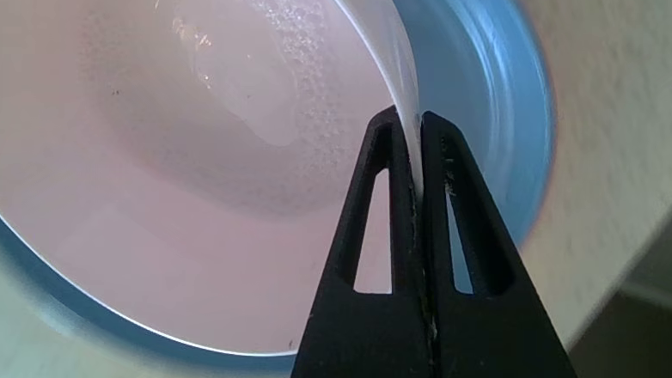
- Is the gap between the camera and the surface at (461, 33) smaller than 400mm?
- yep
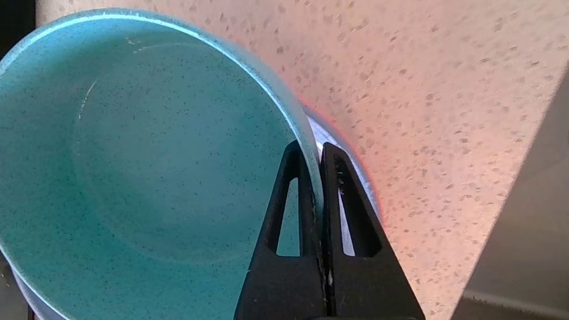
- Is the gap between the camera and the surface at (302, 40) smaller than 340mm?
- yep
